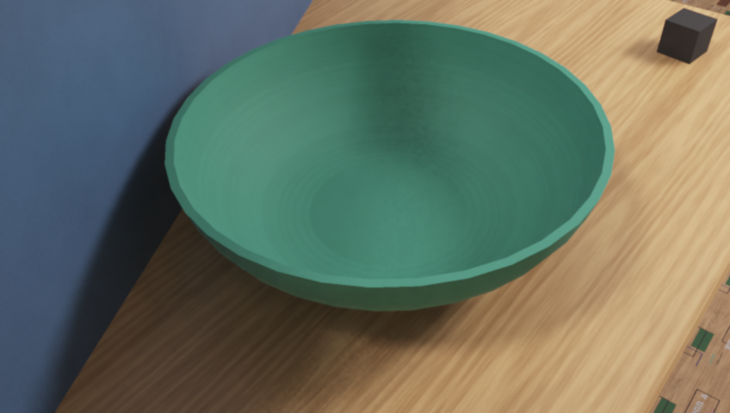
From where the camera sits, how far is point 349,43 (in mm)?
310

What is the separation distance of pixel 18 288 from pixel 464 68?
0.20 metres

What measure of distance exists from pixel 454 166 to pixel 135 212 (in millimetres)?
131

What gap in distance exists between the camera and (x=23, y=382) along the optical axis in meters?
0.20

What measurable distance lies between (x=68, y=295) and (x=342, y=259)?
0.310ft

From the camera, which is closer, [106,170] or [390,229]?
[106,170]

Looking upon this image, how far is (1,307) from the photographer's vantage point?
0.19 metres

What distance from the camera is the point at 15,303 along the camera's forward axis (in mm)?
194

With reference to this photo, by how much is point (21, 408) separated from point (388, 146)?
175 mm

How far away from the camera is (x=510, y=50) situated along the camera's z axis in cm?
29.1

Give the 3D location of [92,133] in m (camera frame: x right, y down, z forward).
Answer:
(-0.087, -0.023, 0.220)

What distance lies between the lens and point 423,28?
30.6 cm

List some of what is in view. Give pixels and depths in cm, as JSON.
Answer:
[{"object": "bowl", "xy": [389, 162], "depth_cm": 30.1}]

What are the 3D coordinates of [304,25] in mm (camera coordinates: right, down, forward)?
(-36, -106, 407)

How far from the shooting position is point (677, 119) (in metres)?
0.32

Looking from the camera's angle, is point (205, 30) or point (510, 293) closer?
point (510, 293)

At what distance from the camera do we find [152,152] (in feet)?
0.85

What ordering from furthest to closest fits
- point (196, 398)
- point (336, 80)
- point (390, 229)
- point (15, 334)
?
point (336, 80) > point (390, 229) > point (196, 398) > point (15, 334)
